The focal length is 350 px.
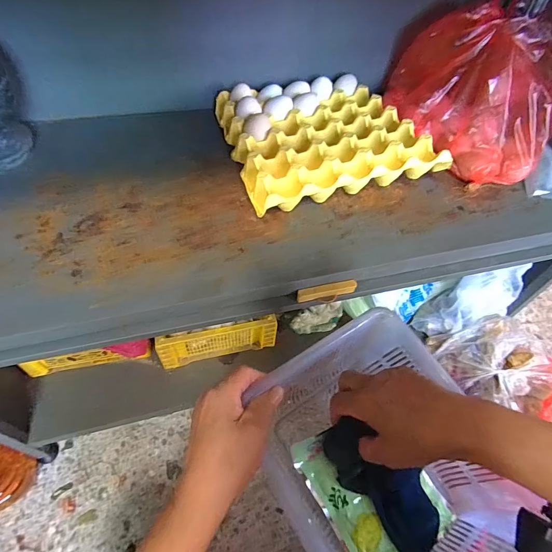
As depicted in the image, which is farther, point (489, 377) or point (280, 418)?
point (489, 377)

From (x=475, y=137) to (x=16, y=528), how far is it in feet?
3.243

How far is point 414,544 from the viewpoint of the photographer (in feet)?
1.065

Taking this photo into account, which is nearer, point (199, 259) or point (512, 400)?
point (199, 259)

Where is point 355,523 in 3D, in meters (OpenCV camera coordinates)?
(0.075, 0.236, 0.331)

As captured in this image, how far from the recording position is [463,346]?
2.167 ft

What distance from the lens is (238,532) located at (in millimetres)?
608

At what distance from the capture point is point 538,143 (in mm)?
525

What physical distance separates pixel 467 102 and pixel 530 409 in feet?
1.735

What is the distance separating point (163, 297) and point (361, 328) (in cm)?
22.9

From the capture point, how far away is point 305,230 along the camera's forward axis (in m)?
0.469

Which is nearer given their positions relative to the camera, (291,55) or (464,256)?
(464,256)

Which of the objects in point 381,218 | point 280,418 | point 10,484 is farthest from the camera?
point 10,484

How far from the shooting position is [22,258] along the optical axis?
1.334 feet

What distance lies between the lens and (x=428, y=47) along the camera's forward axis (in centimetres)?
57.5

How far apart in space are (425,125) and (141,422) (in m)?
0.768

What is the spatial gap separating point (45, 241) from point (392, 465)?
0.451 m

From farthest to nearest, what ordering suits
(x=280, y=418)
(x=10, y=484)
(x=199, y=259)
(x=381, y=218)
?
(x=10, y=484) > (x=381, y=218) > (x=199, y=259) > (x=280, y=418)

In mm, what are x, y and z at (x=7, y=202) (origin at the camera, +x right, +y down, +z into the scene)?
(-357, -98, 460)

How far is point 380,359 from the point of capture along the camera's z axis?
1.290ft

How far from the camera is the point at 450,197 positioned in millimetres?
530

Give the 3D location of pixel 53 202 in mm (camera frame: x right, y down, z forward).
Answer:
(-302, -100, 471)

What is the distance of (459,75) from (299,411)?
553mm
